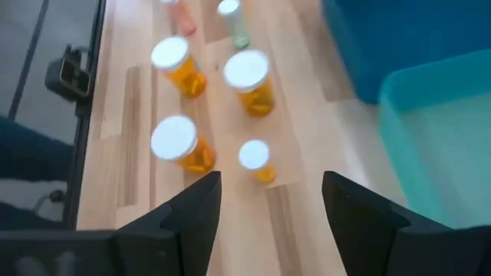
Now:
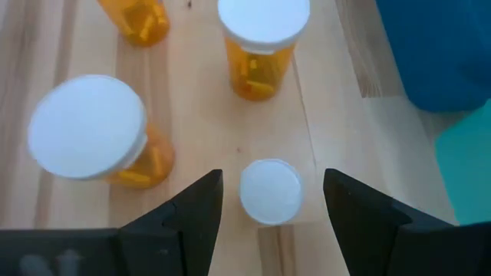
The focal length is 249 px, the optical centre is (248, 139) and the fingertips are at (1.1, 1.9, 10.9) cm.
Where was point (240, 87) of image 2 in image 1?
[250, 110]
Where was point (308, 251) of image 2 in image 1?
[296, 199]
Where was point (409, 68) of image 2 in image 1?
[354, 79]
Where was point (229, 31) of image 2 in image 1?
[230, 83]
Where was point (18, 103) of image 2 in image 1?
[135, 139]
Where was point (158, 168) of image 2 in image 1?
[207, 162]
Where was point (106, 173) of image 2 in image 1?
[182, 157]
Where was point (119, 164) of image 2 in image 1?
[188, 153]
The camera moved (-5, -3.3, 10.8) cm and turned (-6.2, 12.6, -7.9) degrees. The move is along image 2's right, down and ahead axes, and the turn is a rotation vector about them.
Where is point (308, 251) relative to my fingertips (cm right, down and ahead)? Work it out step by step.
Match in image 1: (296, 199)
Lens distortion: small
Without the rotation = (296, 199) rotated by (6.2, -12.6, 7.9) degrees = (234, 173)
Parallax in y = 173 - 251 = -78 px
Pixels from centre = 173 - 139 = 34 px
Depth = (focal length * move down - pixels from centre * move ahead) / parallax = (249 * (-3.3) - 34 * 10.8) / (-78) = (-821.7 - 367.2) / (-78) = -1188.9 / (-78) = 15.2 cm
Right of the camera = (x - centre x) * depth / focal length = (308 - 248) * 15.2 / 249 = 3.7 cm
Down from the camera = (y - centre y) * depth / focal length = (251 - 139) * 15.2 / 249 = 6.8 cm
From the fingertips = (right, down, depth) - fingertips = (3.7, 6.8, 15.2) - (1.1, 1.9, 10.9) = (2.6, 4.9, 4.3) cm
Would closing now pinch that exact spot? no
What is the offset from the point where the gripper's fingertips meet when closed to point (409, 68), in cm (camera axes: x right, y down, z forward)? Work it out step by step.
Match in image 1: (354, 79)
Lens distortion: small
Without the rotation = (354, 79) rotated by (6.2, -12.6, 7.9) degrees = (305, 66)
Parallax in x = 305 - 409 = -104 px
Pixels from centre = 305 - 248 = 57 px
Depth = (focal length * move right - pixels from centre * move ahead) / parallax = (249 * (-5) - 57 * 10.8) / (-104) = (-1245 - 615.6) / (-104) = -1860.6 / (-104) = 17.9 cm
Right of the camera = (x - centre x) * depth / focal length = (409 - 248) * 17.9 / 249 = 11.6 cm
Down from the camera = (y - centre y) * depth / focal length = (68 - 139) * 17.9 / 249 = -5.1 cm
From the fingertips = (right, down, depth) - fingertips = (11.6, -5.1, 17.9) - (1.1, 1.9, 10.9) = (10.5, -7.0, 7.0) cm
Would closing now pinch that exact spot? no
